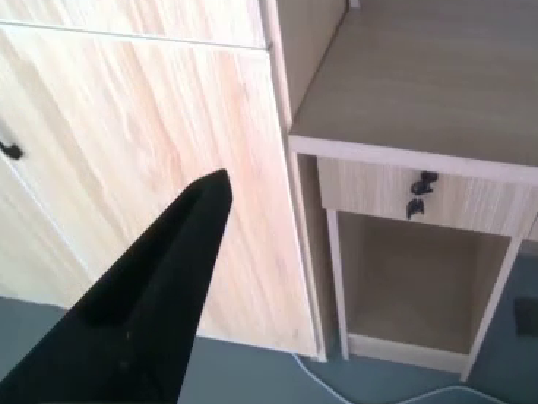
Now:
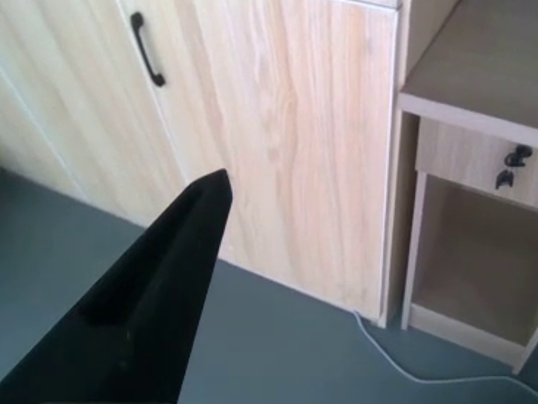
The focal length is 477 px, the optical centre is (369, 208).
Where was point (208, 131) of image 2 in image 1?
[87, 198]
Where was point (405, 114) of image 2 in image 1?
[300, 156]
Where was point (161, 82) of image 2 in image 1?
[17, 154]
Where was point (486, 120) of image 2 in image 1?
[384, 152]
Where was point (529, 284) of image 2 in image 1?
[462, 289]
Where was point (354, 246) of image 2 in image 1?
[276, 291]
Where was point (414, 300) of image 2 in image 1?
[350, 331]
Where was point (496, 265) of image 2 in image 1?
[426, 276]
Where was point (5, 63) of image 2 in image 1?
out of view
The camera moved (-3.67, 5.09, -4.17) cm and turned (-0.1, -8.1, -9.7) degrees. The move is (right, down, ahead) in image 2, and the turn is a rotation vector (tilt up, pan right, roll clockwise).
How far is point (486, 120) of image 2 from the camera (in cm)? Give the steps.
Same point in image 1: (384, 152)
Lens distortion: small
With the camera's turn undone = (384, 152) rotated by (0.1, 8.1, 9.7) degrees = (461, 159)
Parallax in y = 159 - 120 = 39 px
Pixels from centre = 159 - 208 = -49 px
Depth = (focal length * move down - pixels from centre * move ahead) / parallax = (477 * 5.09 - (-49) * (-4.17)) / 39 = (2427.93 - 204.33) / 39 = 2223.6 / 39 = 57.0 cm
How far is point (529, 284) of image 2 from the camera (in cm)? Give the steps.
Same point in image 1: (462, 289)
Lens distortion: small
With the camera's turn undone = (462, 289) rotated by (0.1, 8.1, 9.7) degrees = (518, 312)
Parallax in y = 312 - 284 = 28 px
Pixels from centre = 312 - 208 = 104 px
Depth = (focal length * move down - pixels from centre * move ahead) / parallax = (477 * 5.09 - 104 * (-4.17)) / 28 = (2427.93 - (-433.68)) / 28 = 2861.61 / 28 = 102.2 cm
